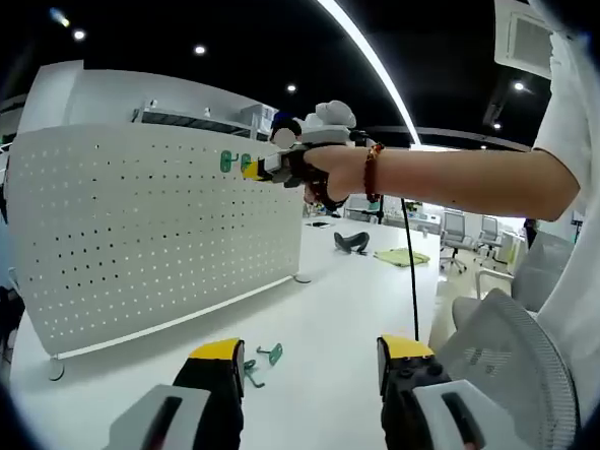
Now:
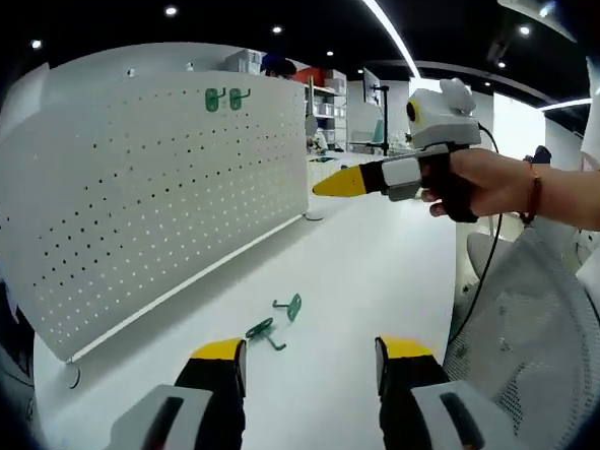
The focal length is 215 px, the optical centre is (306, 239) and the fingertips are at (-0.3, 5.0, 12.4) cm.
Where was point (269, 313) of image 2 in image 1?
[252, 356]
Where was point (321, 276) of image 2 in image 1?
[303, 331]
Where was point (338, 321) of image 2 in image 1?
[316, 370]
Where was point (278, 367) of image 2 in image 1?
[257, 401]
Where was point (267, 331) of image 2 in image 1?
[249, 371]
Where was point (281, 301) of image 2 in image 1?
[264, 348]
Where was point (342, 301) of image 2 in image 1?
[321, 353]
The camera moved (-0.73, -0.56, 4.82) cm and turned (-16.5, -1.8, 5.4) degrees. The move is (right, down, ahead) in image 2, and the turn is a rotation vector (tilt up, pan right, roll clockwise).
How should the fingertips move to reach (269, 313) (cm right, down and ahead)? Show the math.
In image 1: (252, 356)
Lens distortion: too large to triangulate
Depth: about 30.3 cm
Right of the camera: about -5.6 cm
Down from the camera: about 10.9 cm
Offset = (right, down, depth) - fingertips = (-5.6, 10.9, 30.3) - (-0.3, 5.0, 12.4) = (-5.3, 5.9, 17.9) cm
Between the fingers? no
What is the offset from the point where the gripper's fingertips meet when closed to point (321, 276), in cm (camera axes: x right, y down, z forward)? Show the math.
In image 1: (303, 331)
Lens distortion: too large to triangulate
Depth: about 37.2 cm
Right of the camera = (x - centre x) * depth / focal length = (321 - 306) * 37.2 / 215 = 2.6 cm
Down from the camera = (y - centre y) * depth / focal length = (276 - 239) * 37.2 / 215 = 6.4 cm
Offset = (right, down, depth) - fingertips = (2.6, 6.4, 37.2) - (-0.3, 5.0, 12.4) = (2.9, 1.4, 24.8) cm
Between the fingers? no
